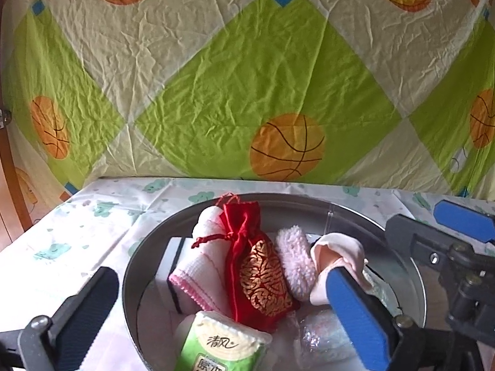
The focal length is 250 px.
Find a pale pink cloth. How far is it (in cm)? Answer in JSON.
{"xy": [335, 257], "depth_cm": 17.6}
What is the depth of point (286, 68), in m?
0.384
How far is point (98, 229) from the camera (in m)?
0.369
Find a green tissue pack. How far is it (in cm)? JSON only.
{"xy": [218, 360], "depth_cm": 12.9}
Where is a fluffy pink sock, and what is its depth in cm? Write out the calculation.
Position in the image: (296, 261)
Opposite edges: (282, 268), (313, 258)
Apparent size = sqrt((313 - 282)^2 + (268 - 258)^2) = 33 px
Physical size: about 2.7 cm
Distance = focal length * physical size / apparent size = 250 * 2.7 / 33 = 20.5 cm
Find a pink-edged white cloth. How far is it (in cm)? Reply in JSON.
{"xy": [204, 261], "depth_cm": 18.9}
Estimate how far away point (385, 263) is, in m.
0.221
